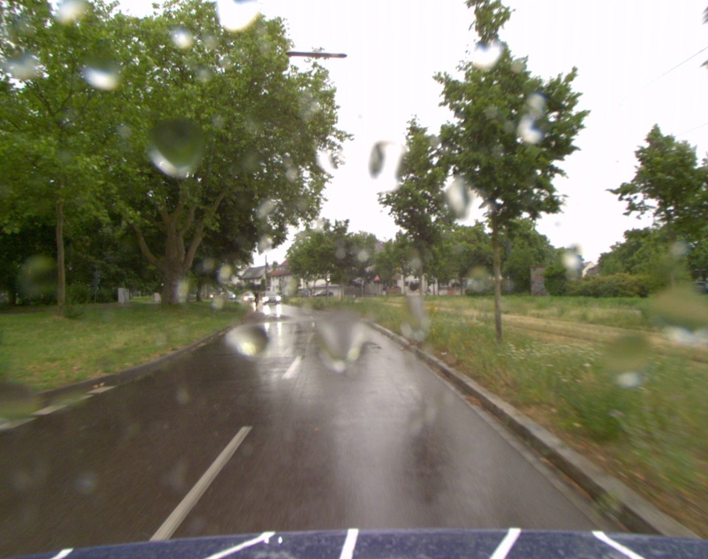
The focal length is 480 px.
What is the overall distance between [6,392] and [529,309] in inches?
927

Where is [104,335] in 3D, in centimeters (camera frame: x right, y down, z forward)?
(-807, 182, 1547)

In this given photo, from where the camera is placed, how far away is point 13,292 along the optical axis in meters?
29.0

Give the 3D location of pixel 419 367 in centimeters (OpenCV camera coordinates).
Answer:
(136, 181, 978)

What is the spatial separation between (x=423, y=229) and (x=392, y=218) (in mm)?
1165

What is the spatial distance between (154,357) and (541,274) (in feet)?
144

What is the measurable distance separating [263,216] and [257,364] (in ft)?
76.3

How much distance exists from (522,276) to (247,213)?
31.1 m

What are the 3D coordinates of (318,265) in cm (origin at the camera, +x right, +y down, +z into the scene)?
(-304, -112, 4102)

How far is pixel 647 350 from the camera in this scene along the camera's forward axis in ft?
36.8

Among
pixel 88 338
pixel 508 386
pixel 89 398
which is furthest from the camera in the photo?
pixel 88 338

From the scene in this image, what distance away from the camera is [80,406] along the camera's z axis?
24.4ft

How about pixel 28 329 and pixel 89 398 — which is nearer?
pixel 89 398

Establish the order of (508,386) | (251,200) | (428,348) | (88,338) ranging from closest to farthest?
(508,386) < (428,348) < (88,338) < (251,200)

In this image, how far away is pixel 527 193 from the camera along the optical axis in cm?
846

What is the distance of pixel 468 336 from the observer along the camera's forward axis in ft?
34.2

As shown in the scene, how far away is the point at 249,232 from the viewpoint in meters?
35.3

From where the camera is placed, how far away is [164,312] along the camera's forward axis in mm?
23877

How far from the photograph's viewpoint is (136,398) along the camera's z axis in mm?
7919

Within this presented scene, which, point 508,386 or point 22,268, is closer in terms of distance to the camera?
point 508,386

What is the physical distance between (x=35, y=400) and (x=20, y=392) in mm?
500

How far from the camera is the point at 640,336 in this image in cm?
1473
